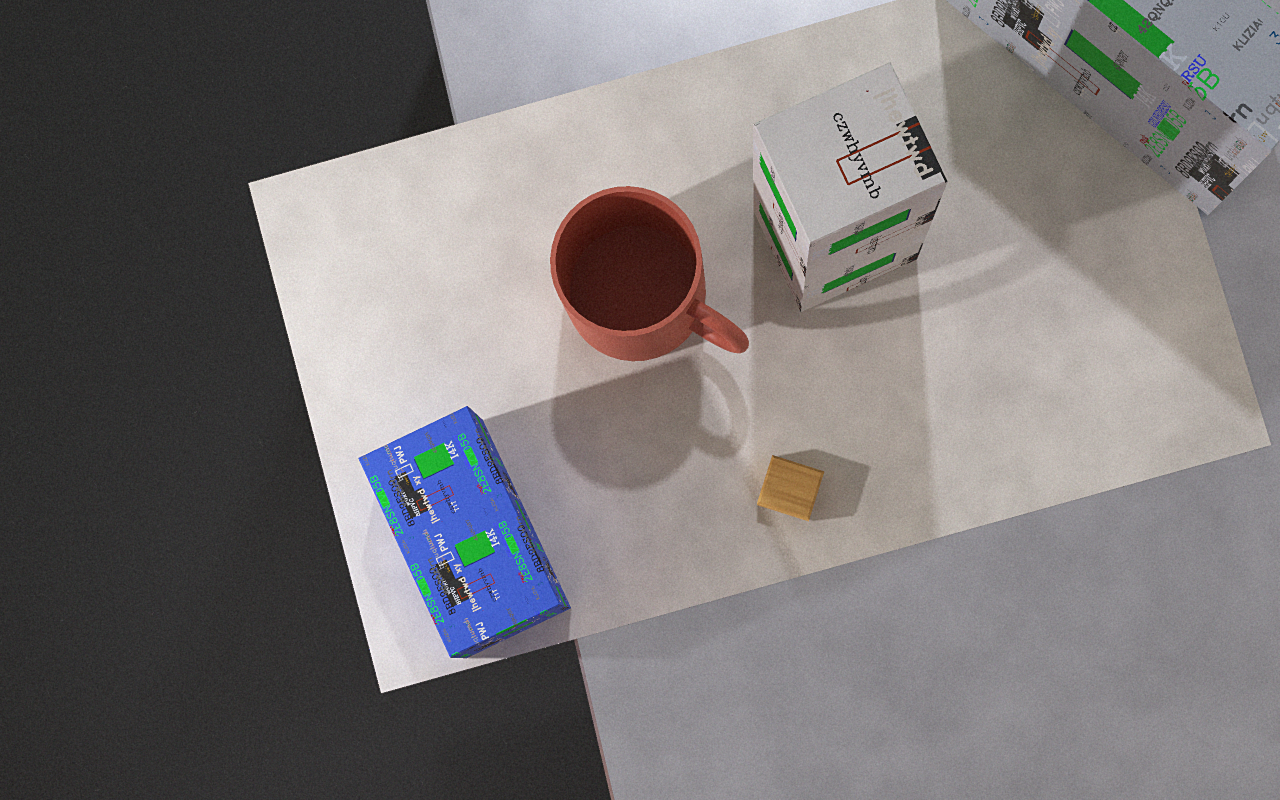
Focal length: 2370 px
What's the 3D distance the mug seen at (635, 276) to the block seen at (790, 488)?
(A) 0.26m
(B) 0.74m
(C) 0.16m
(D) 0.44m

(C)

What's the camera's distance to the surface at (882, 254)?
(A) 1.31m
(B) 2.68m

(A)

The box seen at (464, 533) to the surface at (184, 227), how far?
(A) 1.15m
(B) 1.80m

(A)

